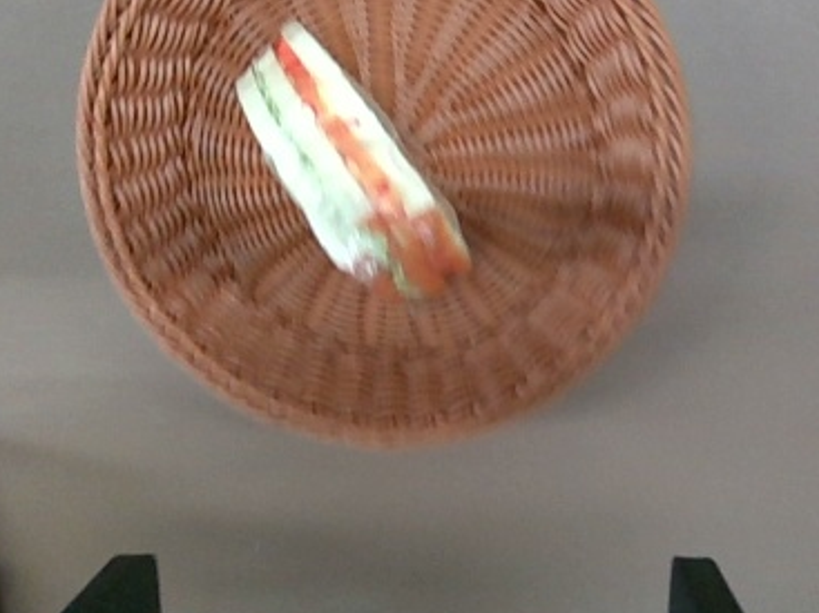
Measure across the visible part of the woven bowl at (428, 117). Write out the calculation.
Actual size ~ 29.0 cm
Edge pixels: (108, 263), (657, 14)
Size in the image = sqrt((657 - 108)**2 + (263 - 14)**2) = 603 px
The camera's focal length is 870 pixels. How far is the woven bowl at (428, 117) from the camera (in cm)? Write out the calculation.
Distance = focal length * actual size / size in the image = 870 * 29.0 / 603 = 41.8 cm
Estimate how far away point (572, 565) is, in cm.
53.8
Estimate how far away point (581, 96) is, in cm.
44.6
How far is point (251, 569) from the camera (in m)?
0.544
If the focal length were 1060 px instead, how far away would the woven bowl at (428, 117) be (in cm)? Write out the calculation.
Distance = focal length * actual size / size in the image = 1060 * 29.0 / 603 = 51.0 cm
